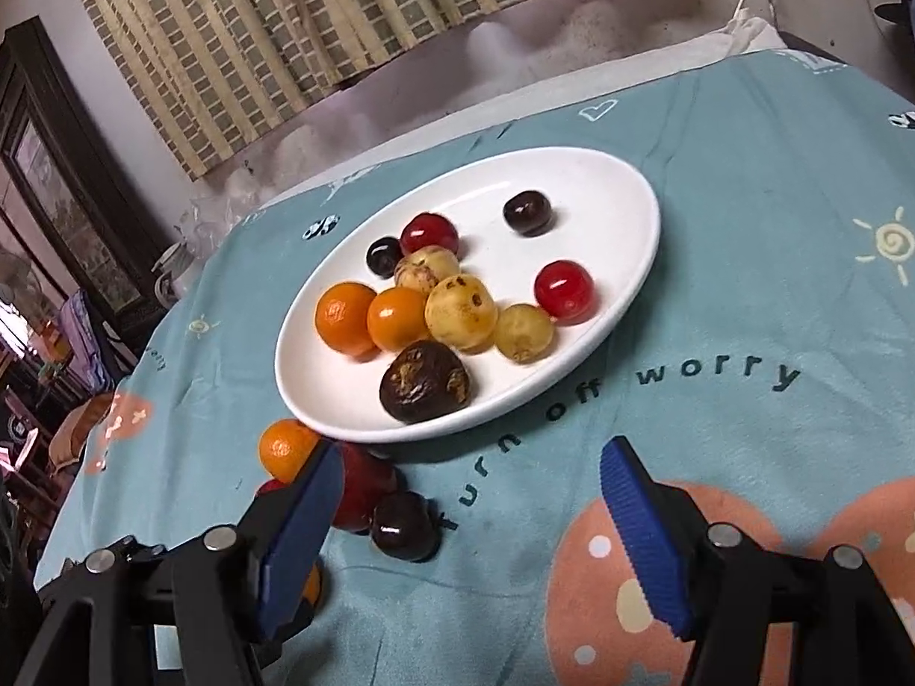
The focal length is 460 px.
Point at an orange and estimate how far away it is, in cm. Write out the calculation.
Position in the image: (341, 313)
Endpoints: (343, 353), (346, 282)
Apparent size = √((346 − 343)² + (353 − 282)²) = 71 px
Physical size ≈ 4.3 cm
Distance = focal length × physical size / apparent size = 460 × 4.3 / 71 = 27.9 cm
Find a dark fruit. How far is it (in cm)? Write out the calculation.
Position in the image: (425, 384)
Endpoints: (379, 398), (463, 365)
Apparent size = √((463 − 379)² + (398 − 365)²) = 90 px
Physical size ≈ 4.4 cm
Distance = focal length × physical size / apparent size = 460 × 4.4 / 90 = 22.5 cm
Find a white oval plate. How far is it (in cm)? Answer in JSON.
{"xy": [607, 209], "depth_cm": 27.0}
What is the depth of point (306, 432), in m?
0.218
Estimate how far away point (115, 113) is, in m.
1.104
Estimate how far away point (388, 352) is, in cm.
26.1
